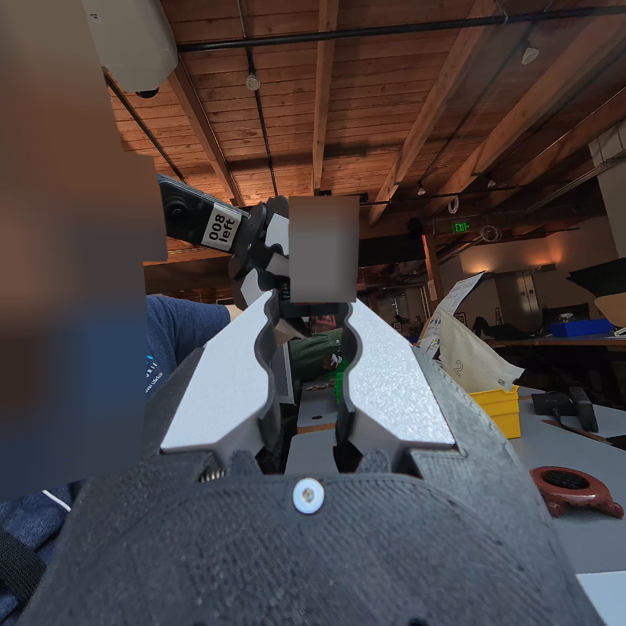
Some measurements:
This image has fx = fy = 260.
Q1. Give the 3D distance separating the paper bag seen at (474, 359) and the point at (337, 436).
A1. 38 cm

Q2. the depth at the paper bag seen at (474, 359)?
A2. 59 cm

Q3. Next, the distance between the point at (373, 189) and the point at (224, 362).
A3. 518 cm

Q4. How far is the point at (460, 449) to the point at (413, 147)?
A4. 409 cm

